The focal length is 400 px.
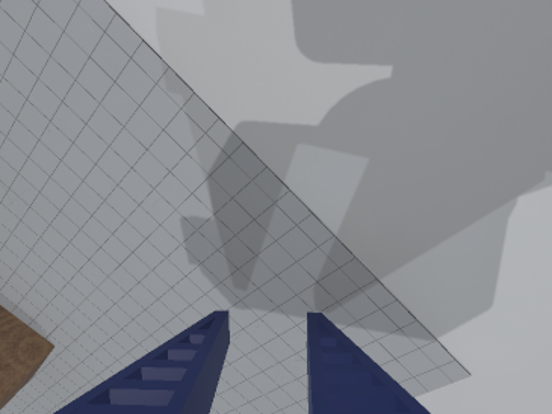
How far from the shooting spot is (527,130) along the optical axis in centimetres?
9.7

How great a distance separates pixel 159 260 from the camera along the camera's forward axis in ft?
0.508

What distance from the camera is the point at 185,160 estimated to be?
0.130m

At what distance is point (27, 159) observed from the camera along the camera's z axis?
0.149 metres

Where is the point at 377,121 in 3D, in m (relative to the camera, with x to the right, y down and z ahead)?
(0.028, -0.024, 0.107)

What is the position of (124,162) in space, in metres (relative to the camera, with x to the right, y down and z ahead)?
(-0.052, -0.016, 0.137)

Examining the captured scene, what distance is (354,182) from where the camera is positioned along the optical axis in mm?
117

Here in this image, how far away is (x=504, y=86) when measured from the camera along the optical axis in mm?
94

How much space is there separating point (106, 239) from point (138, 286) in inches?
0.92

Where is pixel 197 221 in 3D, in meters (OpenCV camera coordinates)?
(-0.027, 0.005, 0.140)

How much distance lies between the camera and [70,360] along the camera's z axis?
0.206m

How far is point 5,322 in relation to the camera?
196 mm

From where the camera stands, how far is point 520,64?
3.58 inches
